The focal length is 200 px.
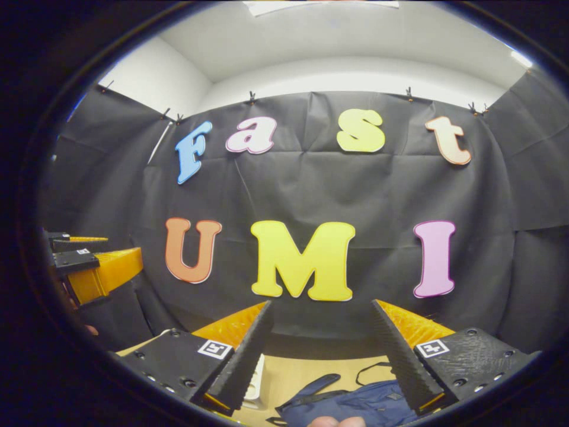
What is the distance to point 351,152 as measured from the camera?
62.5 cm

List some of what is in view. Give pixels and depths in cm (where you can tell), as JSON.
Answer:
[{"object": "dark blue schoolbag", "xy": [351, 404]}, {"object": "black cloth wall", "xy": [357, 190], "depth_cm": 59.3}]

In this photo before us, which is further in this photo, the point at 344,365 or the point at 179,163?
the point at 179,163

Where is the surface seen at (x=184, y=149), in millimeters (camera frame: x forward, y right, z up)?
(863, -528, 377)

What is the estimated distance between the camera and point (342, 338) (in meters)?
0.486

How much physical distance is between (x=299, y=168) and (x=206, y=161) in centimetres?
43.3

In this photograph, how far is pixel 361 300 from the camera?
1.671ft

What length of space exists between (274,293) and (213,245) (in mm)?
300

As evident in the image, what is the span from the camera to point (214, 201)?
0.732 m

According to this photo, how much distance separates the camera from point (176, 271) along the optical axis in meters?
0.692

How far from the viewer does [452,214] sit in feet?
1.550

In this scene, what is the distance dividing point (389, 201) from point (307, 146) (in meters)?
0.364

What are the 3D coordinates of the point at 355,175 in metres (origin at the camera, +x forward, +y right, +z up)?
(0.601, 0.229, 0.148)

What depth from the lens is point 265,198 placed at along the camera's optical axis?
671mm

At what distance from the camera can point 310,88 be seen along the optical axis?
847mm

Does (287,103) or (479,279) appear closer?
(479,279)

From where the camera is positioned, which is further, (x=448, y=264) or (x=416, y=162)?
(x=416, y=162)

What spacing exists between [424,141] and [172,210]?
42.57 inches
